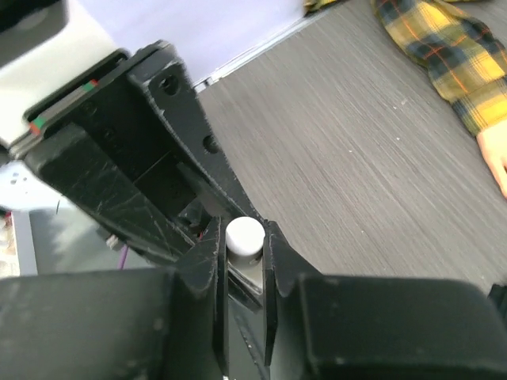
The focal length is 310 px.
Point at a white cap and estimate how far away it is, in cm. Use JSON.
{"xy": [245, 233], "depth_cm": 12.6}
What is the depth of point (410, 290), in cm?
3.8
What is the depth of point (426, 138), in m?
0.461
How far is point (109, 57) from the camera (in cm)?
12.9
